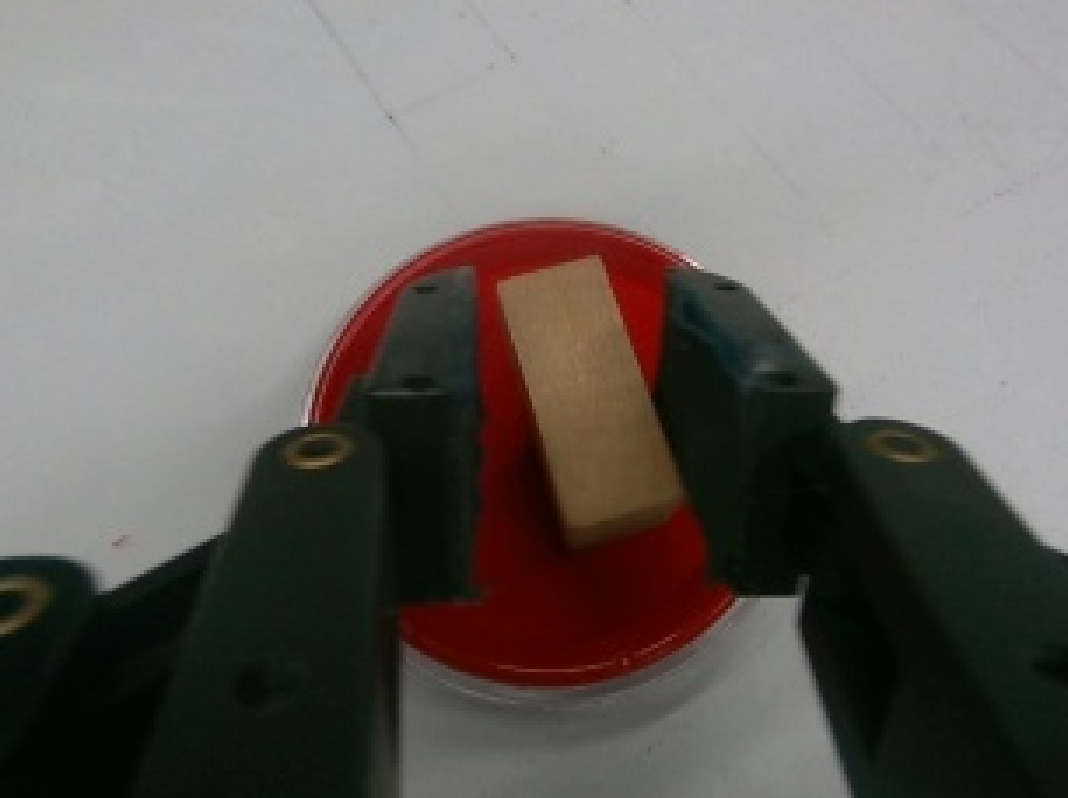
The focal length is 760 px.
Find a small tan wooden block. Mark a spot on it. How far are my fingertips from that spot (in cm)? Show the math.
Where the fingertips would meet: pixel (562, 349), depth ≈ 10.8 cm
Small tan wooden block: pixel (607, 460), depth ≈ 9.9 cm
Forward = object depth - fingertip depth = 9.9 - 10.8 = -0.9 cm
Right of the fingertips ≈ 0.5 cm
Down from the fingertips ≈ 1.5 cm
Straight-line distance = √(forward² + right² + down²) = √((-0.9)² + 0.5² + 1.5²) = 1.8 cm
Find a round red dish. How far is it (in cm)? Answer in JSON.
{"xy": [583, 617], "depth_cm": 11.2}
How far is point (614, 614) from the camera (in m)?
0.11
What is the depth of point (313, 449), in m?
0.08
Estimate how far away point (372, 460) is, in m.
0.07
